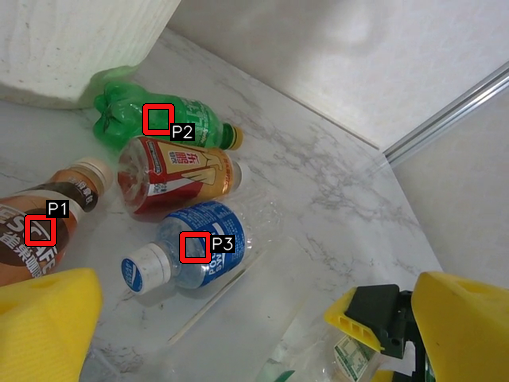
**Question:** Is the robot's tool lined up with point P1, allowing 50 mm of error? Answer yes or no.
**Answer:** no

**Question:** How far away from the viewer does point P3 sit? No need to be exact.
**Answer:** 225 mm

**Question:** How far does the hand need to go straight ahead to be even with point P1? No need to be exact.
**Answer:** 67 mm

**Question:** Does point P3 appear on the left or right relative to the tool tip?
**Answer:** left

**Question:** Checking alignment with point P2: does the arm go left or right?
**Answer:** left

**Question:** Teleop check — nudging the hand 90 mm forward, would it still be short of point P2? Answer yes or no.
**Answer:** yes

